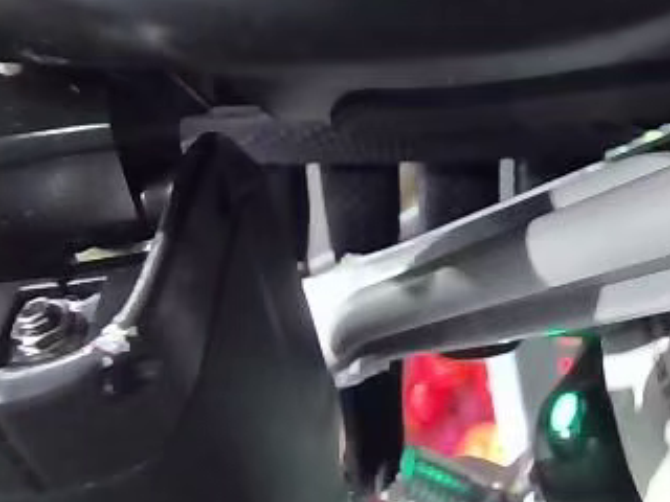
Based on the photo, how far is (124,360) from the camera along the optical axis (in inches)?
2.01

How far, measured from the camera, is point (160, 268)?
0.179ft

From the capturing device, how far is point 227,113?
2.46 inches

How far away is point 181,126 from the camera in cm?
6.2

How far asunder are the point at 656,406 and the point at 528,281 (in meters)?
0.028

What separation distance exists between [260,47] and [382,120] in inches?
0.65

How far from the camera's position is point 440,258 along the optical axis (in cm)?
9.1

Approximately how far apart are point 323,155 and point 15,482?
0.043 m

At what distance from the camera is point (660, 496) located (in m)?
0.086

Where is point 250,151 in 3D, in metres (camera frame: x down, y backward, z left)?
(-0.011, -0.068, 0.009)

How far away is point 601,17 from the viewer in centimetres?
5.0

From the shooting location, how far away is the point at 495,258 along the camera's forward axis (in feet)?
0.277

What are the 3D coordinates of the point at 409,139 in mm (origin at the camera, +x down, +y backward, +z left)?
(-12, -66, -8)

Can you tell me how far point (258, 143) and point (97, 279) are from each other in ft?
0.070

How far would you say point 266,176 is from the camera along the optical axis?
0.241 feet

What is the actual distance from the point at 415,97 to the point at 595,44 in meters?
0.016

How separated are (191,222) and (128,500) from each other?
2.6 cm

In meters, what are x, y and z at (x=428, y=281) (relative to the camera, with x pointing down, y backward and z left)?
(0.004, -0.092, -0.014)
